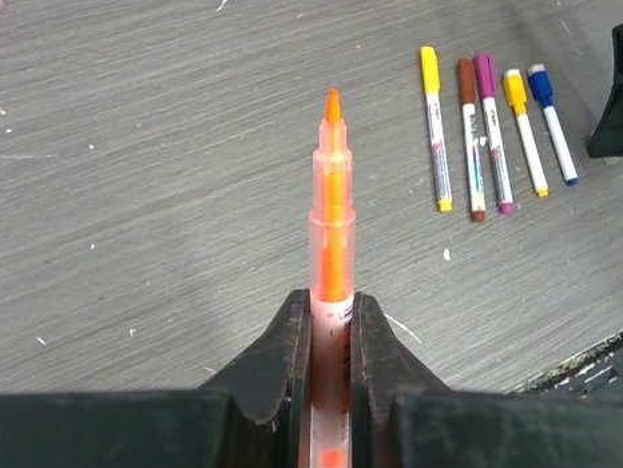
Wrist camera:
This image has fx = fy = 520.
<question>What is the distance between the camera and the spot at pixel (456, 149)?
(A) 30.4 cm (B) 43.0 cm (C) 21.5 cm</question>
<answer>B</answer>
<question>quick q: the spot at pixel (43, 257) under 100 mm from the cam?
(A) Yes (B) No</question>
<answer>B</answer>
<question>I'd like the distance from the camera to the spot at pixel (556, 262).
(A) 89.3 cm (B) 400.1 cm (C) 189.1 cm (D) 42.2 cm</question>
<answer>D</answer>
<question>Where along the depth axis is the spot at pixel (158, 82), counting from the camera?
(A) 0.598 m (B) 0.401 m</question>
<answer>B</answer>
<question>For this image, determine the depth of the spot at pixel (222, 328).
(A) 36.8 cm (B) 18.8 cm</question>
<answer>A</answer>
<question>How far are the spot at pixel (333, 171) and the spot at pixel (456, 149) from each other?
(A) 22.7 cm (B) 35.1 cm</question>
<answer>B</answer>
